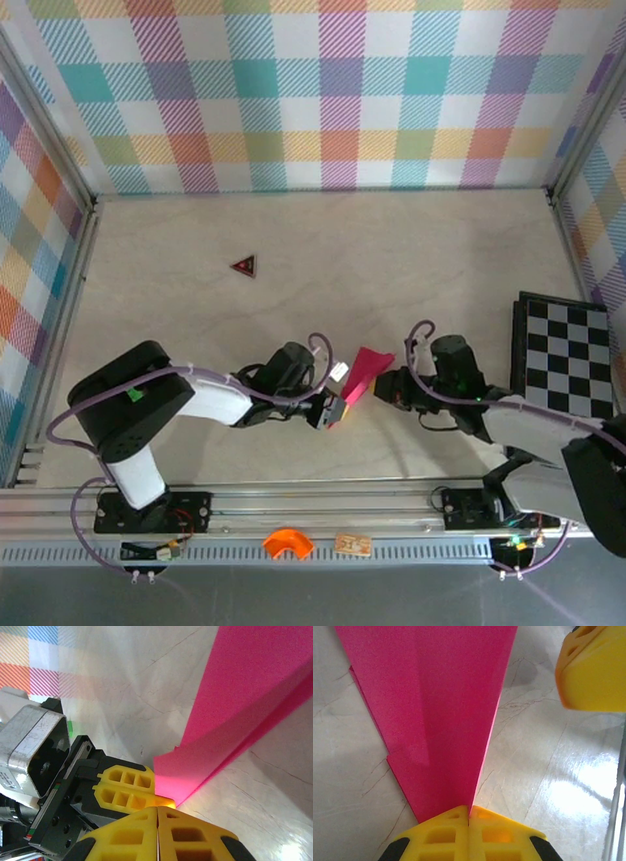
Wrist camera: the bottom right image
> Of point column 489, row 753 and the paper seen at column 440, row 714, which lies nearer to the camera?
the paper seen at column 440, row 714
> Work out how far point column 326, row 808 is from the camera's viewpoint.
6.9 cm
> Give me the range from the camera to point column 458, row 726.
9.7 cm
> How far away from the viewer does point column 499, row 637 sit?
11.4 cm
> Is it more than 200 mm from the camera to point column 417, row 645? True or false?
false
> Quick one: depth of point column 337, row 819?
7.0 cm
